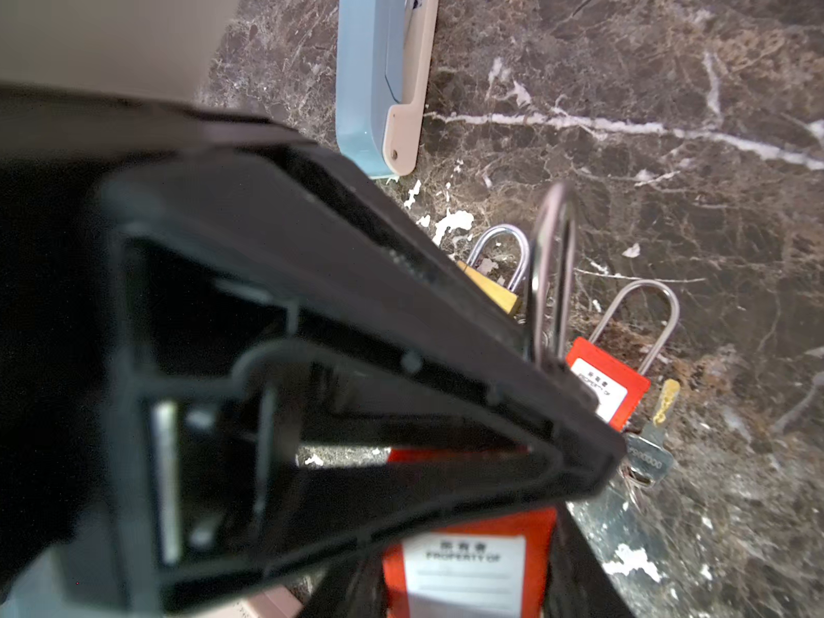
From the camera's view, does the key seen at (650,460) add to the count of things on the gripper's right side? -> yes
Once the photo is flipped top to bottom, which side of the frame holds the key seen at (650,460), left or right? -> right
Imagine wiping the image blank with a sideways stroke beginning at the right border. Does the red padlock seen at (619,384) vanish ahead of the centre point? -> yes
